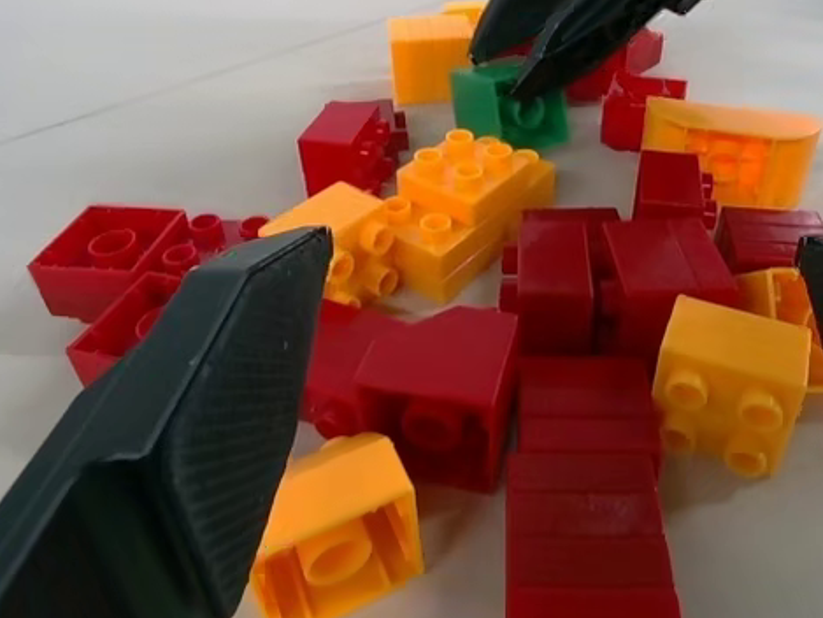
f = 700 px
If we want the yellow brick at pixel (x=730, y=376) and the green block at pixel (x=536, y=125) less likely to touch, which way should the green block at pixel (x=536, y=125) be nudged sideways in the picture, left or right?
[a] left
[b] right
-> [a]
From the viewpoint of someone looking out from the camera, is the yellow brick at pixel (x=730, y=376) on their left or right?
[a] right
[b] left
-> [a]
